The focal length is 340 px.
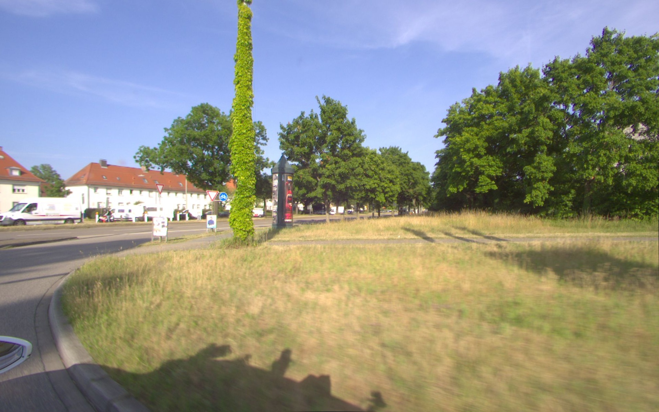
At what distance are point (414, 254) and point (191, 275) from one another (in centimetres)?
639

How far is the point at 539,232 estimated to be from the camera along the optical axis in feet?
62.0

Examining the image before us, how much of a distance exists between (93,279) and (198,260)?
2803mm

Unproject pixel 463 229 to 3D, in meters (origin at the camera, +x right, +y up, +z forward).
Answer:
(8.30, -1.03, 20.98)

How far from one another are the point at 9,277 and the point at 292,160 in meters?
27.2

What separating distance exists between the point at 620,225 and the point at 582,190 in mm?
5027

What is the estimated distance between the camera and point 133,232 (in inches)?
927

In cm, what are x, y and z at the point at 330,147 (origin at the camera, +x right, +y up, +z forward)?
(4, 550, 2984)

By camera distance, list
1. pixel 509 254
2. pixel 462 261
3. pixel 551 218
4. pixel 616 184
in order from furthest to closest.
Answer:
1. pixel 551 218
2. pixel 616 184
3. pixel 509 254
4. pixel 462 261

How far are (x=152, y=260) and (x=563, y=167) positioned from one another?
2769 centimetres

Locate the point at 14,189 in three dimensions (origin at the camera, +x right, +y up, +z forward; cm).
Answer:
(-5267, 361, 5629)

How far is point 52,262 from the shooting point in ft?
34.8

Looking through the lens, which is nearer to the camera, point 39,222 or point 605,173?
point 605,173

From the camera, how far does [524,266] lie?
8.41 m

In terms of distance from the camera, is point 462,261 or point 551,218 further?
point 551,218

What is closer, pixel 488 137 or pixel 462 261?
pixel 462 261

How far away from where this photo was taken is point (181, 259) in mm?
9413

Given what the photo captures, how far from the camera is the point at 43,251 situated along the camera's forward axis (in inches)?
521

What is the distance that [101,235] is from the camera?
838 inches

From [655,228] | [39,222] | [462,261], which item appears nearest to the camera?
[462,261]

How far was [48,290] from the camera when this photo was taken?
266 inches

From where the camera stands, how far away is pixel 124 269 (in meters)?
7.41

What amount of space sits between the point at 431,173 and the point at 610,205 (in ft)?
162
